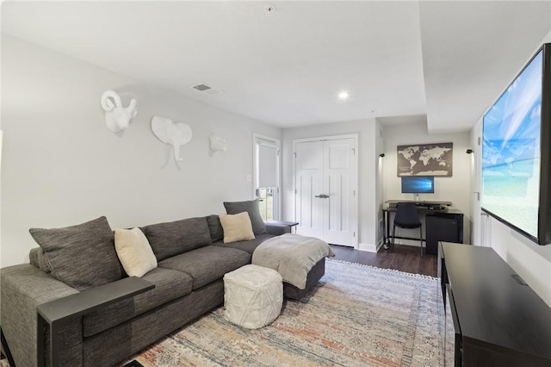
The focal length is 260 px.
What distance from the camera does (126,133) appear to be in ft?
8.98

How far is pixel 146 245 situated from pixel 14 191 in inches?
41.5

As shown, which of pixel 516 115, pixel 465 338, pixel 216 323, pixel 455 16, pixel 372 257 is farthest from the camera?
pixel 372 257

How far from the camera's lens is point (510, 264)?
79.7 inches

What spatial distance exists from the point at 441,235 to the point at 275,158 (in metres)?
3.34

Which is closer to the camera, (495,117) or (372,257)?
(495,117)

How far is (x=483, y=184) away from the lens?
2.56m

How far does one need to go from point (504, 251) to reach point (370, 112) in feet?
8.79

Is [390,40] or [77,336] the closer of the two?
[77,336]

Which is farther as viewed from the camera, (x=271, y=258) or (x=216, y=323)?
(x=271, y=258)

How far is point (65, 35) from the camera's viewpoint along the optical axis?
198 cm

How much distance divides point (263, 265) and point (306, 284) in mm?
515

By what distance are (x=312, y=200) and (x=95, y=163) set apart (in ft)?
12.5

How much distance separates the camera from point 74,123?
2332 mm

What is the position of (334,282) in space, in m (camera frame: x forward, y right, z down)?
(3.22, 0.74, 1.24)

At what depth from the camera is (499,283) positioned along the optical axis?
1.65m

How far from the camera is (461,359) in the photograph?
1.12 m

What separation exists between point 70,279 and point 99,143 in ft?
4.32

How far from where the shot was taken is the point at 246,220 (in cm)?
349

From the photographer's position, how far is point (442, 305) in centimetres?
258

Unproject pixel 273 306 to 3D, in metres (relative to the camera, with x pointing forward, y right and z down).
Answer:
(2.30, -0.02, 1.11)

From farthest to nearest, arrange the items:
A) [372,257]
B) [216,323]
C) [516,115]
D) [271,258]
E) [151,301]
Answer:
[372,257] > [271,258] > [216,323] > [151,301] > [516,115]

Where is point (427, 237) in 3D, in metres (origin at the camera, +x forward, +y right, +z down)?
(4.51, 2.68, 0.95)
